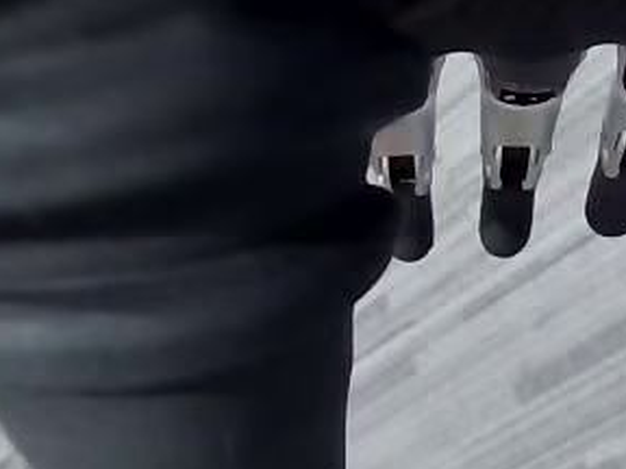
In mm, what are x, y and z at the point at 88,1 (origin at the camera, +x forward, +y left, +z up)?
(46, 13, 14)

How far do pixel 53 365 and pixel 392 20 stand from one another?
3.9 cm

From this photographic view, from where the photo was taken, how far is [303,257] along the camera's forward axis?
0.057m

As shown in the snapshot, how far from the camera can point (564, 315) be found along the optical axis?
0.623 meters

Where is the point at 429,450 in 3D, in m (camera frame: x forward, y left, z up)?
(0.664, -0.121, -0.227)

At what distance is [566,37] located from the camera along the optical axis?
0.073 m

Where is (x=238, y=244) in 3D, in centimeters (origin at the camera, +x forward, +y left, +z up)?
(5.4, 0.6, -0.1)

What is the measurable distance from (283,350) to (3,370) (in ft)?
0.074

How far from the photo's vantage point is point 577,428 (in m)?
0.564

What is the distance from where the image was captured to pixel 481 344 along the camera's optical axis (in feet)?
2.217

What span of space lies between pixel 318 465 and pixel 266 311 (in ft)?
0.067

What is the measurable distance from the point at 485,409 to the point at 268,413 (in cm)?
62.7

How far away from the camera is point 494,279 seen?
2.291 feet

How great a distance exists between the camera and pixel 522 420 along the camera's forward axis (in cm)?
60.5

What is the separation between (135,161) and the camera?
4.9 cm

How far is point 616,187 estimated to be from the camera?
154 millimetres
